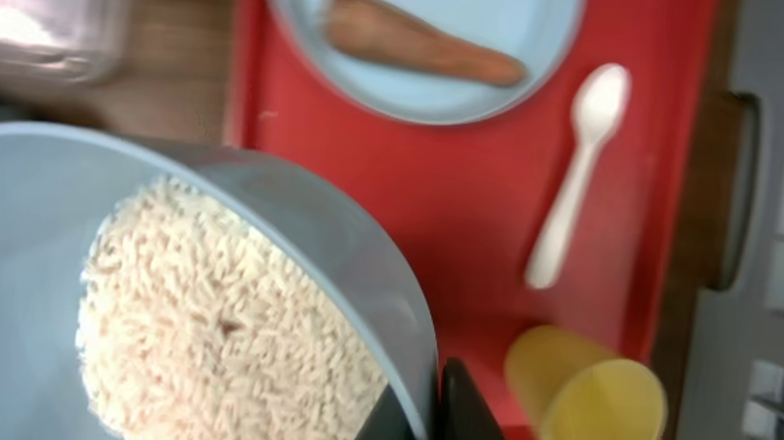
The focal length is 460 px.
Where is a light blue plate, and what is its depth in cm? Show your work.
Pixel: (509, 6)
Edges: (298, 44), (569, 44)
Apparent size = 569 - 298 = 271 px
True size ≈ 16.5 cm
Depth = focal length × true size / apparent size = 460 × 16.5 / 271 = 28.0 cm
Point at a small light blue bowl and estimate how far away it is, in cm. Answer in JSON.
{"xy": [62, 169], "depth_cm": 11.1}
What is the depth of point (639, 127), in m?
0.33
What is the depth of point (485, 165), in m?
0.30
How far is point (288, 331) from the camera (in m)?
0.13
